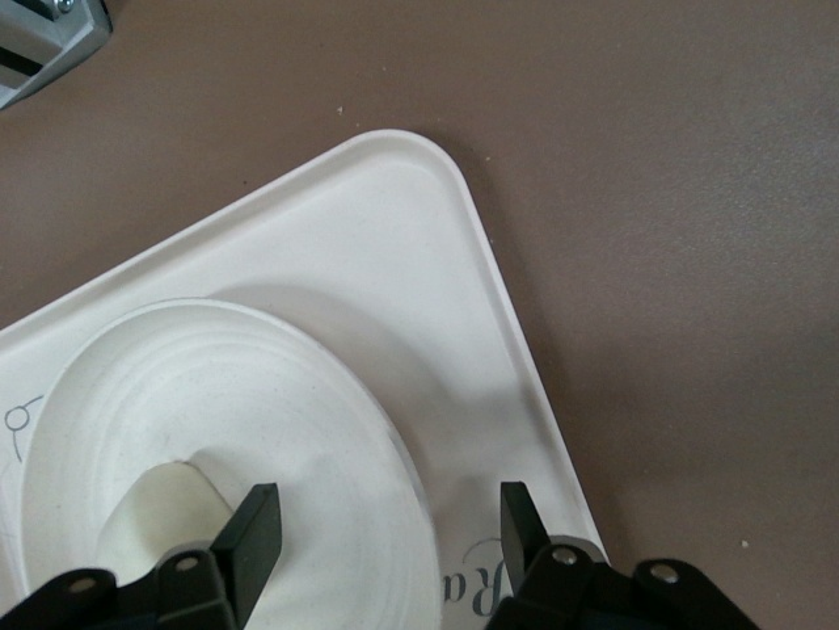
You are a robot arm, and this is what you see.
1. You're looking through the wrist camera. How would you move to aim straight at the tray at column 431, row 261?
15 mm right, then 77 mm up
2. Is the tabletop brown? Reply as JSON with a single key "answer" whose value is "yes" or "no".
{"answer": "yes"}
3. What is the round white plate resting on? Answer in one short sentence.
The plate is resting on a white tray with rounded corners.
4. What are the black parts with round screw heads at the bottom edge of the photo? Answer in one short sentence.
They are the fingers of the gripper.
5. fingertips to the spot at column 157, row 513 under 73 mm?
no
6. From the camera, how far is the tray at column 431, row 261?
~188 mm
